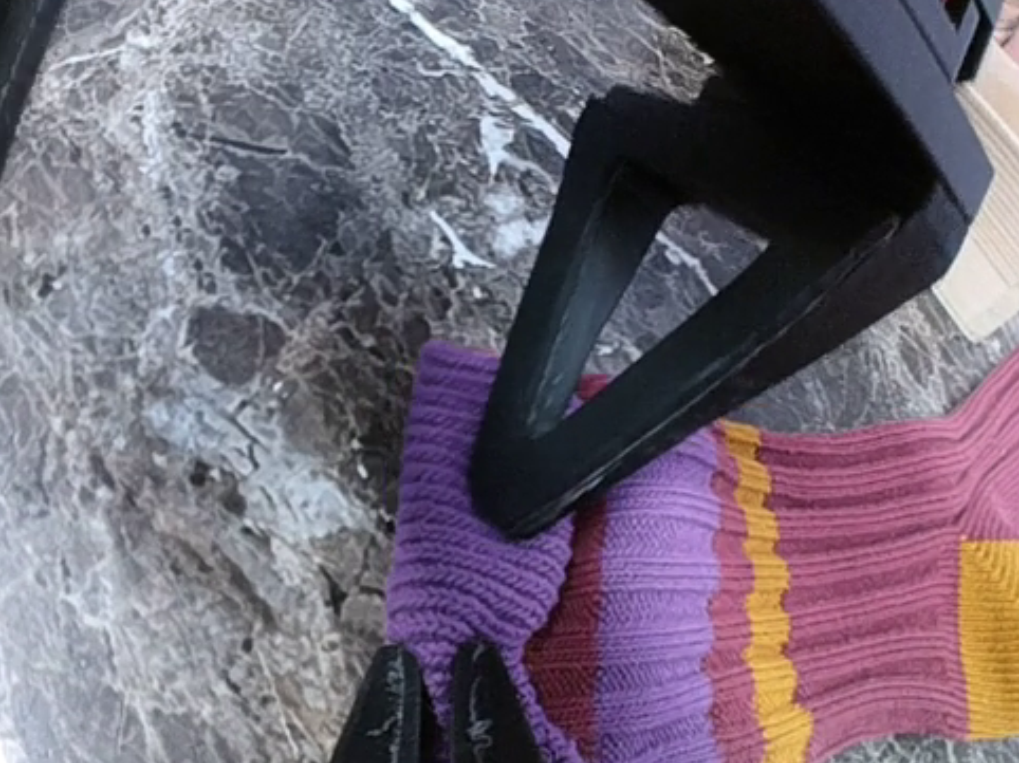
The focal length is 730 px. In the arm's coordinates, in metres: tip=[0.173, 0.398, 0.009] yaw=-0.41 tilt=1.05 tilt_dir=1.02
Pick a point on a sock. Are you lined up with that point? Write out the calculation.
Sock: at (776, 601)
Where the gripper would land if it went straight down: (423, 679)
Gap right in the image: about 0.065 m
Gap up in the image: about 0.010 m
Image right, in the arm's axes = (cos(yaw), sin(yaw)) = (cos(-0.41), sin(-0.41)) = (0.917, -0.399)
Image up, in the arm's axes = (-sin(yaw), cos(yaw)) = (0.399, 0.917)
Move = gap right * image right + gap up * image up = 0.065 * (0.917, -0.399) + 0.010 * (0.399, 0.917) = (0.064, -0.017) m
New position = tip + move = (0.173, 0.398) + (0.064, -0.017) = (0.237, 0.381) m
Distance to move = sqrt(0.064^2 + (-0.017)^2) = 0.066 m
Lined up (within 0.02 m)? 0.066 >= 0.02, so no
